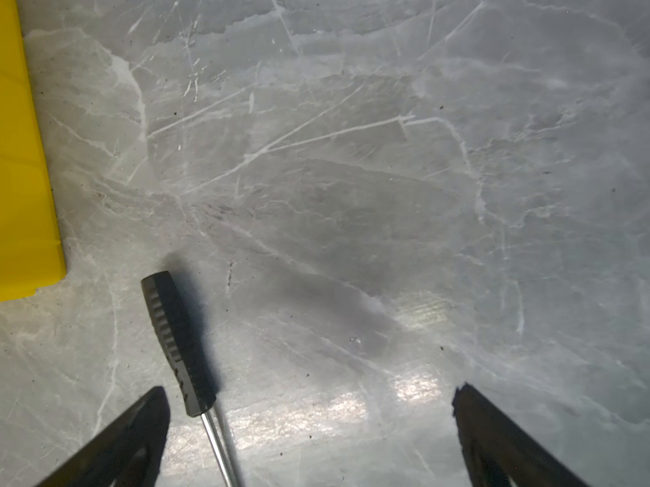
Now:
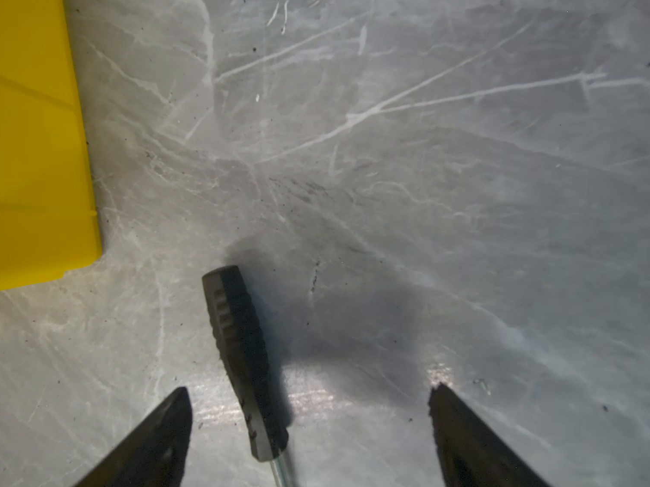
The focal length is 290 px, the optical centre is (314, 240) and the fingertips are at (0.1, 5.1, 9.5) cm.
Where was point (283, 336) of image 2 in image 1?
[209, 322]
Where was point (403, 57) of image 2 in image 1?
[280, 112]
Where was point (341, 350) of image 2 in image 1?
[253, 328]
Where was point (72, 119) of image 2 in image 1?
[38, 173]
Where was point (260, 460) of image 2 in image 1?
[192, 415]
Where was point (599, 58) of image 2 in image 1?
[409, 105]
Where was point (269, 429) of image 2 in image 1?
[197, 390]
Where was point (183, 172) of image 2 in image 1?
[127, 206]
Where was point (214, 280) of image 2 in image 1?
[148, 282]
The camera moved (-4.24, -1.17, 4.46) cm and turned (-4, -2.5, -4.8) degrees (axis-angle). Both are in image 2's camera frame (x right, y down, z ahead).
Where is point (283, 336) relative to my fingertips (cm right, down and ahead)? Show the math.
In image 1: (209, 322)
Lens distortion: small
With the camera's turn undone = (209, 322) rotated by (4, 2.5, 4.8) degrees = (219, 291)
Disparity in x = 219 - 283 = -64 px
Pixels from centre = 219 - 314 = -95 px
Depth = (focal length * move right - pixels from centre * move ahead) / disparity = (290 * (-4.24) - (-95) * 4.46) / (-64) = (-1229.6 - (-423.7)) / (-64) = -805.9 / (-64) = 12.6 cm
Right of the camera ~ -1.3 cm
Down from the camera ~ 3.9 cm
Offset = (right, down, depth) - fingertips = (-1.3, 3.9, 12.6) - (0.1, 5.1, 9.5) = (-1.4, -1.2, 3.1) cm
Would closing now pinch that exact spot? no
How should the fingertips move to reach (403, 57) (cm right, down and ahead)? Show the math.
In image 1: (280, 112)
Lens distortion: small
With the camera's turn undone = (280, 112) rotated by (4, 2.5, 4.8) degrees = (304, 86)
Disparity in x = 304 - 403 = -99 px
Pixels from centre = 304 - 314 = -10 px
Depth = (focal length * move right - pixels from centre * move ahead) / disparity = (290 * (-4.24) - (-10) * 4.46) / (-99) = (-1229.6 - (-44.6)) / (-99) = -1185 / (-99) = 12.0 cm
Right of the camera ~ 3.7 cm
Down from the camera ~ -7.1 cm
Offset = (right, down, depth) - fingertips = (3.7, -7.1, 12.0) - (0.1, 5.1, 9.5) = (3.6, -12.2, 2.5) cm
Would closing now pinch that exact spot? no
